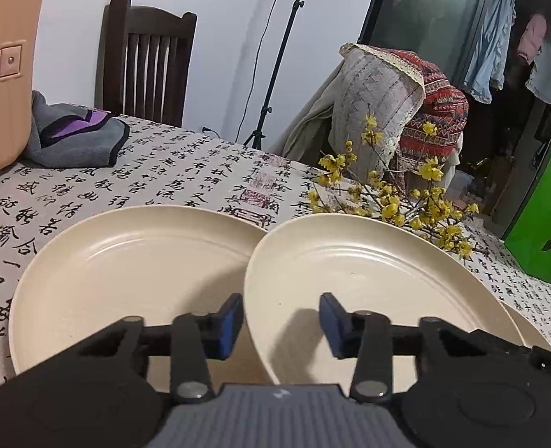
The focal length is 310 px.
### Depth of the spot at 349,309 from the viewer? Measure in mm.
About 186 mm.

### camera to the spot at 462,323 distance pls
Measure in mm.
About 191 mm.

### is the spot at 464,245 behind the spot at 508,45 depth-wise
No.

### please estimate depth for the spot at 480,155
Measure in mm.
About 3127 mm.

